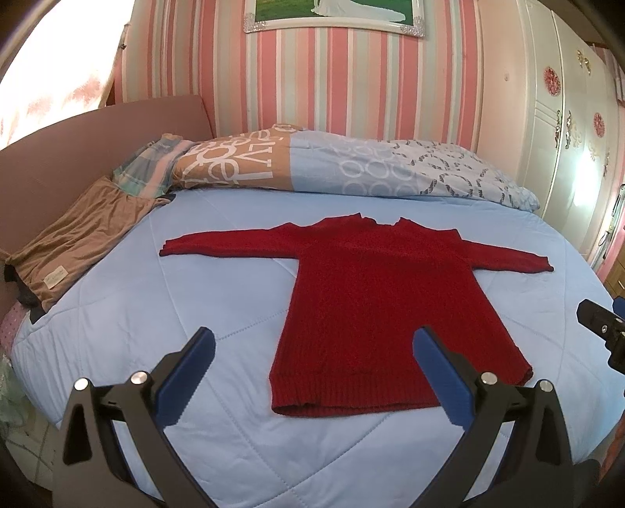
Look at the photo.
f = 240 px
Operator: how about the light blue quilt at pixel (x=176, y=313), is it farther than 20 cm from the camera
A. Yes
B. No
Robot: A
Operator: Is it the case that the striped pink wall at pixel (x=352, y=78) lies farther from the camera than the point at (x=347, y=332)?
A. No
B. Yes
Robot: B
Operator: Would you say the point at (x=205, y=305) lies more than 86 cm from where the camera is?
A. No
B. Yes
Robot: A
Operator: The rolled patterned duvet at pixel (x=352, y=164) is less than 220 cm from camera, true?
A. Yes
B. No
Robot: A
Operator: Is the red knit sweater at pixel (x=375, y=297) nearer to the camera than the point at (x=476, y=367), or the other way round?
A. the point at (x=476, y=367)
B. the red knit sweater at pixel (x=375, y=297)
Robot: A
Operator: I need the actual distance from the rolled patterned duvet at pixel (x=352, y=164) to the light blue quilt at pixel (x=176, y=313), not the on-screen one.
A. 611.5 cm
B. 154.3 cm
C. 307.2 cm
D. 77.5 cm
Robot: D
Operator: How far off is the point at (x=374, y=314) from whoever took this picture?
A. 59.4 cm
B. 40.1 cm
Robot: B
